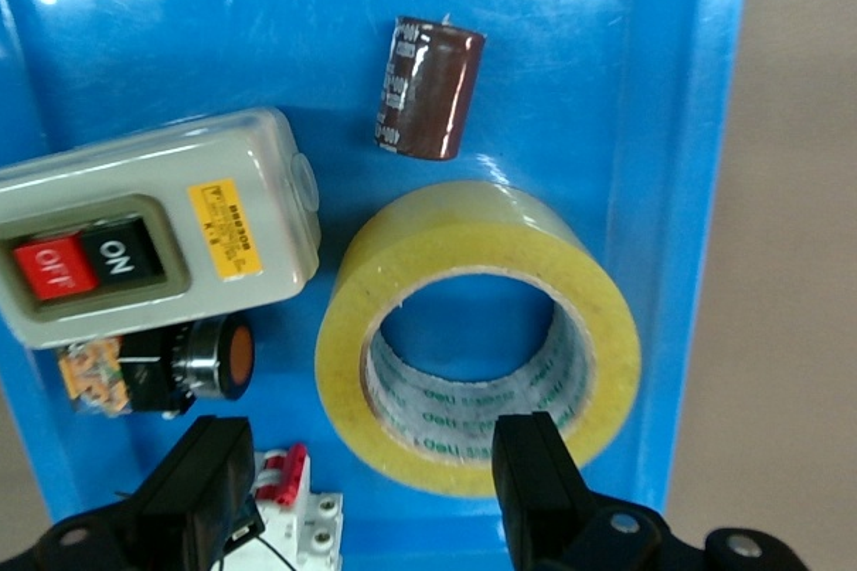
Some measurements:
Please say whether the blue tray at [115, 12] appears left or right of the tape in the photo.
left
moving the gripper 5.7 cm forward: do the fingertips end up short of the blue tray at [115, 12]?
no
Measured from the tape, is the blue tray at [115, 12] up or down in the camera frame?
up
